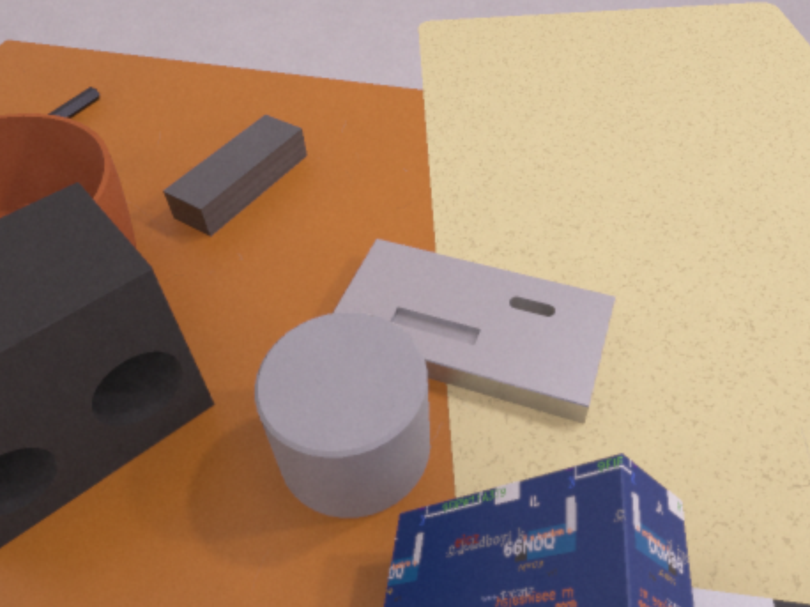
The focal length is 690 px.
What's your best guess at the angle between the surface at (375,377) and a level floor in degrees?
0

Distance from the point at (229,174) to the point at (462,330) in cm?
14.8

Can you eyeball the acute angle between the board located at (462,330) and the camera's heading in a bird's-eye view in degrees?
65

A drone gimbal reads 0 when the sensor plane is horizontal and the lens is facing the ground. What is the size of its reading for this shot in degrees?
41

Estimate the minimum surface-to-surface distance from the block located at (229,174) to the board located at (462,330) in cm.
8.0

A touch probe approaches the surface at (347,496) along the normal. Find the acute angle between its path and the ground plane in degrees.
0

